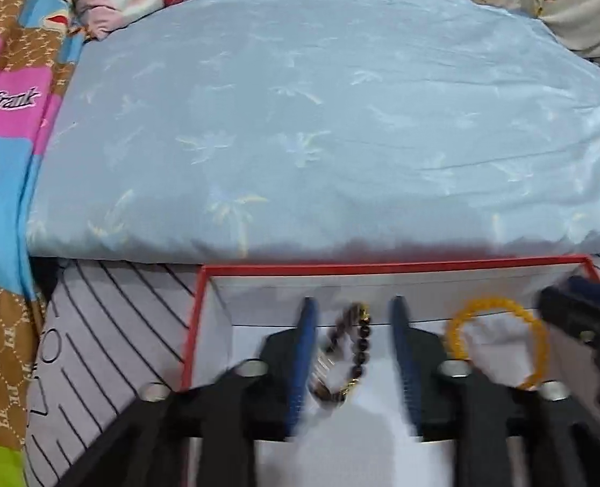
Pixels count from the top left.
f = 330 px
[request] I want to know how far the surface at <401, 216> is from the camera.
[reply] 20.8 centimetres.
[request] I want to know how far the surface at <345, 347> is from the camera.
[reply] 18.9 centimetres.
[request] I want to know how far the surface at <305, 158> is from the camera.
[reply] 24.0 centimetres.
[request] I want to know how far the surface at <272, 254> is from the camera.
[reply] 19.4 centimetres.
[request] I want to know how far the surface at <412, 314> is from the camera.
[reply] 18.8 centimetres.
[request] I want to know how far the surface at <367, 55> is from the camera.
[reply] 37.3 centimetres.
